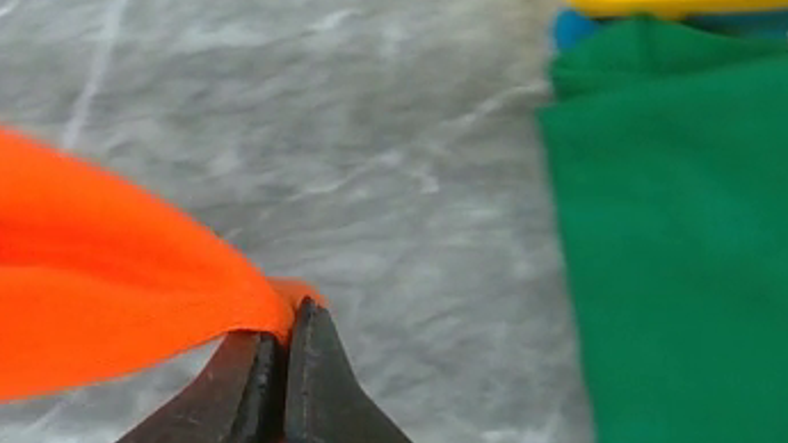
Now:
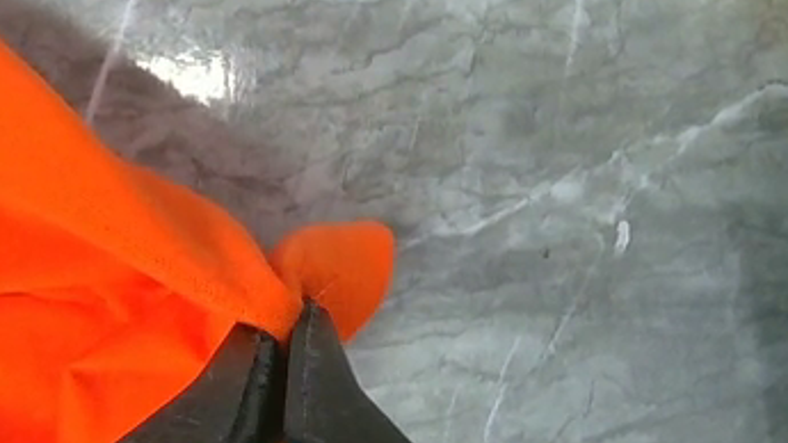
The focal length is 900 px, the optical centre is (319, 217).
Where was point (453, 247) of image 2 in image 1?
[320, 200]
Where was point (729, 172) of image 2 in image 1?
[493, 141]
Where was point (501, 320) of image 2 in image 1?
[355, 246]
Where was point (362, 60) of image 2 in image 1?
[256, 83]
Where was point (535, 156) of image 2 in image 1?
[370, 137]
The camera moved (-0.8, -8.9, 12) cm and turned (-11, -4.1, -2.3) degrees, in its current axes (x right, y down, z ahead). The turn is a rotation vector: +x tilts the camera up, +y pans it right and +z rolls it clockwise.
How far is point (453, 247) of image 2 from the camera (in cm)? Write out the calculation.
Same point in image 1: (320, 200)
Lens distortion: small
With the camera's turn undone = (320, 200) rotated by (11, 4.1, 2.3) degrees = (390, 25)
Disparity in y = 25 - 247 = -222 px
Pixels from centre = 25 - 217 = -192 px
Depth = (focal length × move down - pixels from centre × move ahead) / disparity = (900 × (-8.9) - (-192) × 12) / (-222) = (-8010 - (-2304)) / (-222) = -5706 / (-222) = 25.7 cm
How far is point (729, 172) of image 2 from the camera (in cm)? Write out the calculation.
Same point in image 1: (493, 141)
Lens distortion: small
With the camera's turn undone = (493, 141) rotated by (11, 4.1, 2.3) degrees = (575, -32)
Disparity in y = -32 - 172 = -204 px
Pixels from centre = -32 - 217 = -249 px
Depth = (focal length × move down - pixels from centre × move ahead) / disparity = (900 × (-8.9) - (-249) × 12) / (-204) = (-8010 - (-2988)) / (-204) = -5022 / (-204) = 24.6 cm
